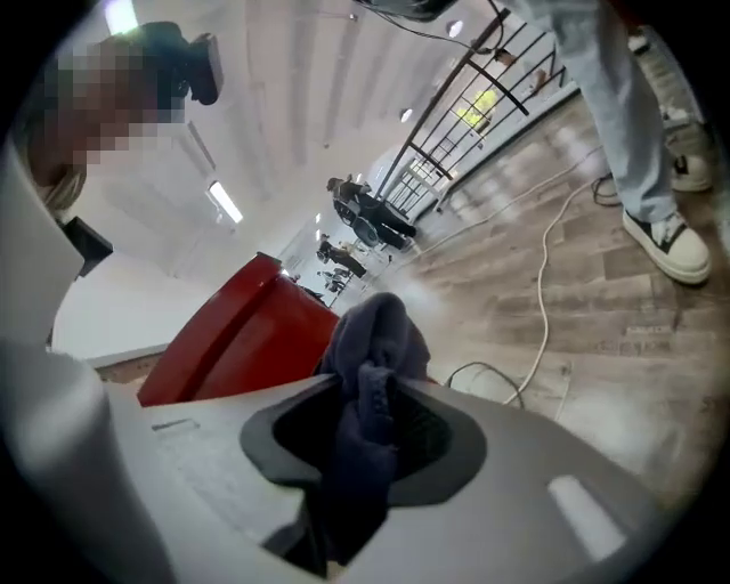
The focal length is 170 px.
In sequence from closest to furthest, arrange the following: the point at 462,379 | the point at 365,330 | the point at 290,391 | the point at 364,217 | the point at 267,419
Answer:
the point at 267,419
the point at 290,391
the point at 365,330
the point at 462,379
the point at 364,217

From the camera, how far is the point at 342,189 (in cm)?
216.8

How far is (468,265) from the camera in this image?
862 mm

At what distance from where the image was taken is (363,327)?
0.11 meters

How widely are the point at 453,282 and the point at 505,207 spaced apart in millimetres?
600

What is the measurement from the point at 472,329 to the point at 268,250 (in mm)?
4661

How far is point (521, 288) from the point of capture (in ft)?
1.55

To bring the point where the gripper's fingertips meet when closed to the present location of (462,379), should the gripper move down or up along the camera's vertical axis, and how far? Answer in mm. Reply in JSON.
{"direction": "down", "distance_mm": 231}

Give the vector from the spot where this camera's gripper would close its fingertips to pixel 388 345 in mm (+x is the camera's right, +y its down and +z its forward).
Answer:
(22, -18, 2)

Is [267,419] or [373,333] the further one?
[373,333]

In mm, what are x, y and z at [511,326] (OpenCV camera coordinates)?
(455, 110, 438)

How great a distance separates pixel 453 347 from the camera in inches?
23.93

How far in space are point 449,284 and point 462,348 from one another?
1.426 ft

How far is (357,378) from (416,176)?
8.885ft

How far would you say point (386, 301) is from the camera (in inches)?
4.52

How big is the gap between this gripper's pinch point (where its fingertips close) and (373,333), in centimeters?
2.9

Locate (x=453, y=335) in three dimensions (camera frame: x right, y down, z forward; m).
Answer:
(0.359, 0.182, 0.650)

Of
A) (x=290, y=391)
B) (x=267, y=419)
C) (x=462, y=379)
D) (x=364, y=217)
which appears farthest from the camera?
(x=364, y=217)

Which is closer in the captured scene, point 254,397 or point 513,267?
point 254,397

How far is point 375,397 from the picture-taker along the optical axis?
89 millimetres

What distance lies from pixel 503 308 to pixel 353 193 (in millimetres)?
2274

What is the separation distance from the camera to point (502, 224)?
0.77 m

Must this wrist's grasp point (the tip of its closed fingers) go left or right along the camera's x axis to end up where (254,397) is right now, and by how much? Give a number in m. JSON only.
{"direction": "left", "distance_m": 0.045}

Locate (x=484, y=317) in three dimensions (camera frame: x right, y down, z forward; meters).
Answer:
(0.440, 0.097, 0.563)

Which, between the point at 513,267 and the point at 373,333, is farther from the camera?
the point at 513,267

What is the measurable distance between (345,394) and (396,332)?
2.01 inches

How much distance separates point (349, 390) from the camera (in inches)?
3.82
